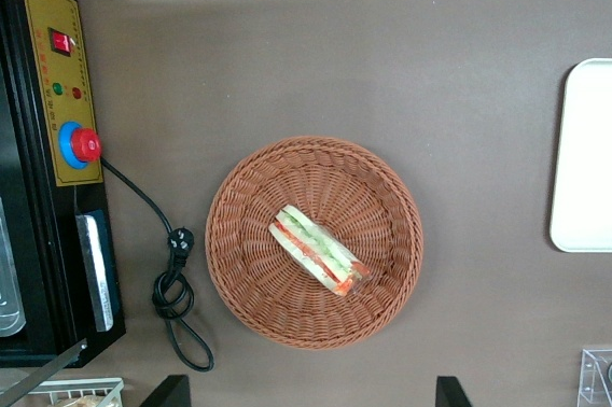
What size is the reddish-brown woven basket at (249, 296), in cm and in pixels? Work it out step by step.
Real size ≈ 29.1 cm
Opposite edges: (206, 235), (422, 250)
Size in the image = √((422 − 206)² + (250 − 235)²) = 217 px
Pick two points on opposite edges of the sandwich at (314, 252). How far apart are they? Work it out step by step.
Real size ≈ 5.2 cm
Opposite edges: (302, 266), (330, 235)
Size in the image = √((330 − 302)² + (266 − 235)²) = 42 px
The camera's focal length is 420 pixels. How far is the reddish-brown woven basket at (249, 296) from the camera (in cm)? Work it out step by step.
Distance from the camera = focal length × real size / size in the image = 420 × 29.1 / 217 = 56.3 cm
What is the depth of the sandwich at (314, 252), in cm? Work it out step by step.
Distance from the camera = focal length × real size / size in the image = 420 × 5.2 / 42 = 52.0 cm
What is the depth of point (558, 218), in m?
0.606
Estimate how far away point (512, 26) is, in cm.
55.3
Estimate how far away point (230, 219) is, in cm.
57.8
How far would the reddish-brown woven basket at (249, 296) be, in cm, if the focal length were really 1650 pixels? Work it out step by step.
Distance from the camera = focal length × real size / size in the image = 1650 × 29.1 / 217 = 221.3 cm
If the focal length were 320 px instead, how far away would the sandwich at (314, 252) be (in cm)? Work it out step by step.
Distance from the camera = focal length × real size / size in the image = 320 × 5.2 / 42 = 39.6 cm
